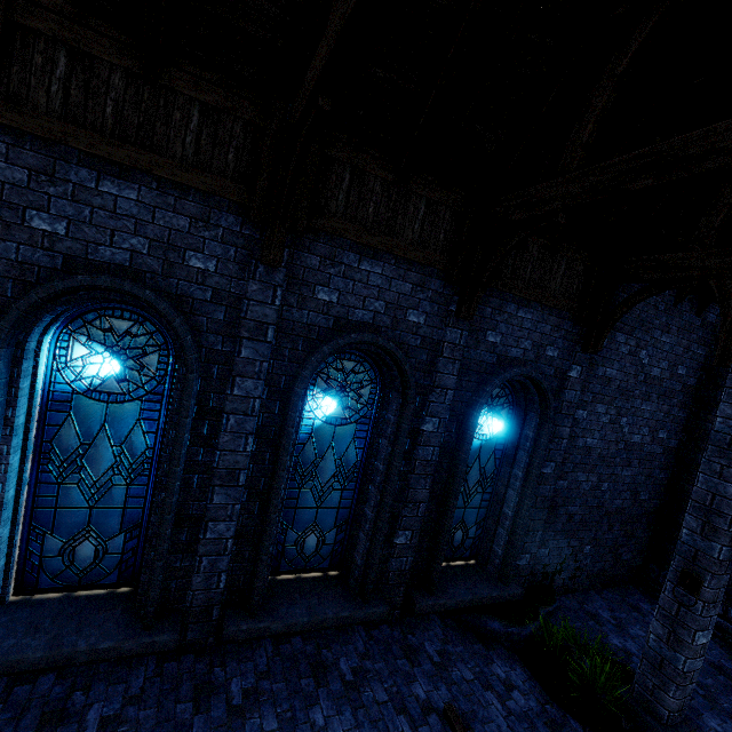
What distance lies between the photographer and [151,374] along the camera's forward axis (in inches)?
182

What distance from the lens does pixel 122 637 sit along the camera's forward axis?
4.34m

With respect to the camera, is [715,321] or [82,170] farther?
[715,321]

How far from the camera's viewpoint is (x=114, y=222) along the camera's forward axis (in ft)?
12.8

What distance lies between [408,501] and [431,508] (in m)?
0.57

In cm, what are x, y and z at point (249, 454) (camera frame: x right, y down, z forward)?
(-154, 117, 485)

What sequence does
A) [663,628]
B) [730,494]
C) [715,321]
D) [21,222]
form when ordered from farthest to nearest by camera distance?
[715,321], [663,628], [730,494], [21,222]

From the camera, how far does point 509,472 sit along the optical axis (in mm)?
7270

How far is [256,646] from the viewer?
5.28m

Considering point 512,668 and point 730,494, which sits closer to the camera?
point 730,494

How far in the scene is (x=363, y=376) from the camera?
5.79 meters

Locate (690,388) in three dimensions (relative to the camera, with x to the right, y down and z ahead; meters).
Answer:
(7.79, 0.54, 8.80)

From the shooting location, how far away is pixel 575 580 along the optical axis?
326 inches

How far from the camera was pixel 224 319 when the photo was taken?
4.49m

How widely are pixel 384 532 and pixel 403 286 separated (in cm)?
374

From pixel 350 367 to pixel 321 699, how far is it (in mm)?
4405

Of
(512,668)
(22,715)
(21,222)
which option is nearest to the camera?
(21,222)

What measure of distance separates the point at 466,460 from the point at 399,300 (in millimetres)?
2847

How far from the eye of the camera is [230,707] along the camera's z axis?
174 inches

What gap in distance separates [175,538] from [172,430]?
1461 millimetres

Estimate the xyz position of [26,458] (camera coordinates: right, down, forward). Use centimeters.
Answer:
(-388, 105, 419)

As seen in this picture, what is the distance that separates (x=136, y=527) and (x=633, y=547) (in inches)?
421

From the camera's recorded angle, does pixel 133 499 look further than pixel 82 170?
Yes
